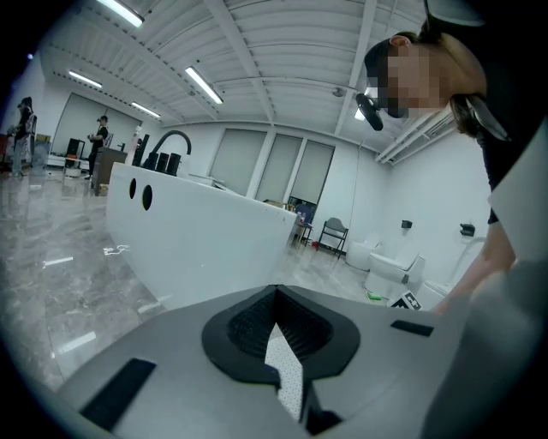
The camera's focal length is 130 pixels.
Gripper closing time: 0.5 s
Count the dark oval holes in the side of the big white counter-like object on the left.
Two holes

Along the viewing direction, how far away is the point at (x=199, y=255)? Measure in centimetres.
34.9 cm.

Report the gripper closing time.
The gripper closing time is 0.5 s.

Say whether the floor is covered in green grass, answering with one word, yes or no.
No

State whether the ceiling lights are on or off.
The ceiling lights are on.

